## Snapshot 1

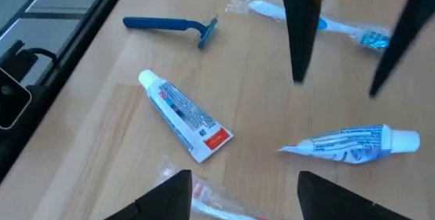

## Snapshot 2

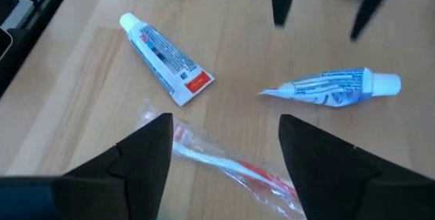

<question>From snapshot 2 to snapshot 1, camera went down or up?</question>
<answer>up</answer>
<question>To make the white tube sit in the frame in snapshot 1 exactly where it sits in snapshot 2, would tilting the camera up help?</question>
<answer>no</answer>
